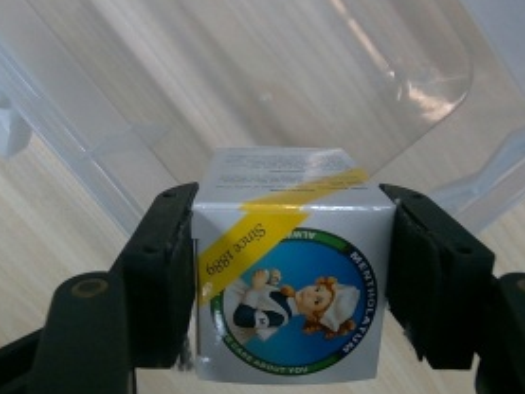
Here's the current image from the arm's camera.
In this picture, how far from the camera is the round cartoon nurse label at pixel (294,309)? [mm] 87
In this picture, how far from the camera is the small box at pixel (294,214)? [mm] 84
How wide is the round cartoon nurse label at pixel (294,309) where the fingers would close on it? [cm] 3.4
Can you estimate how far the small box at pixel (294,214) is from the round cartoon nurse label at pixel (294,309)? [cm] 2.0
